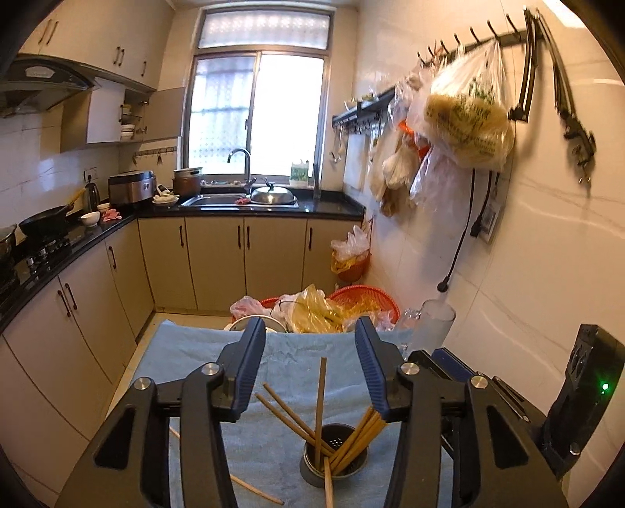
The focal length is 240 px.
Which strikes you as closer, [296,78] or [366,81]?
[366,81]

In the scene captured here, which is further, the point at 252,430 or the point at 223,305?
the point at 223,305

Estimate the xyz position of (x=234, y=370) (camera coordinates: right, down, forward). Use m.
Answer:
(-0.029, 0.042, 0.082)

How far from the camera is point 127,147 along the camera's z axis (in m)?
1.418

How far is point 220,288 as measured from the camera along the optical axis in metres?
1.513

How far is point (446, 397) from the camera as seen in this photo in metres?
0.069

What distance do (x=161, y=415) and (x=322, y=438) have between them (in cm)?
26.8

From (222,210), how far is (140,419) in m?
1.372

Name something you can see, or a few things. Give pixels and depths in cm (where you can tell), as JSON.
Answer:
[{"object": "blue cloth", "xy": [195, 355], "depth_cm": 45.0}, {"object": "metal utensil holder", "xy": [312, 473]}, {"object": "red basket", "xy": [367, 301], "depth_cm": 97.0}, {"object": "loose chopstick", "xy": [254, 489]}]

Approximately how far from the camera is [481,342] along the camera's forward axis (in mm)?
495

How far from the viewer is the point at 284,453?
0.290 m

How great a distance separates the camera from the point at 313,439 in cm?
23.2

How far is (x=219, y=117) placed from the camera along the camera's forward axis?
1635mm

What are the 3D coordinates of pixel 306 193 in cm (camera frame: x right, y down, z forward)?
(-3.6, -52.2, 183.2)

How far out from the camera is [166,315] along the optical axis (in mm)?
1515

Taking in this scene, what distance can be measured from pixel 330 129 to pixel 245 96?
2.514ft

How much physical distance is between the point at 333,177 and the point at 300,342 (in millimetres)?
1530

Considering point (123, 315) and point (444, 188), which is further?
point (123, 315)
